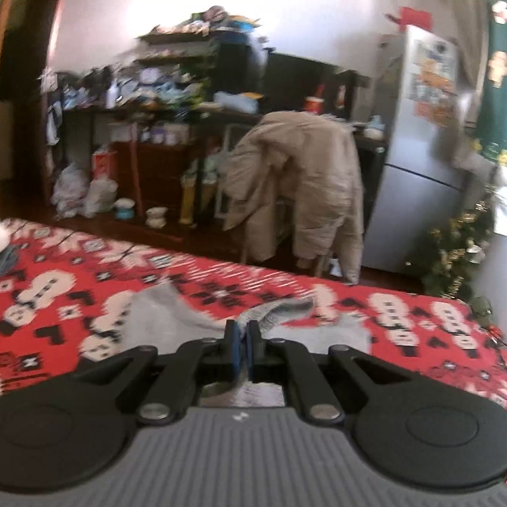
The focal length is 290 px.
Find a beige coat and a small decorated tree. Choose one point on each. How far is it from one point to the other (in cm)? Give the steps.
Beige coat: at (298, 183), depth ≈ 103.0 cm
Small decorated tree: at (454, 254), depth ≈ 110.9 cm
Difference across the image ≈ 85.0 cm
Depth difference = 110.9 - 103.0 = 7.9 cm
Distance = sqrt(difference across the image^2 + depth difference^2) = sqrt(85.0^2 + 7.9^2) = 85.4 cm
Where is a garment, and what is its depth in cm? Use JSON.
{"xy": [170, 316], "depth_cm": 30.8}
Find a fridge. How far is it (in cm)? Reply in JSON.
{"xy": [419, 164], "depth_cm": 124.5}
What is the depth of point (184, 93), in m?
1.550
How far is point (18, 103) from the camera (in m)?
1.755
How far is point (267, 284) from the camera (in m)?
0.429
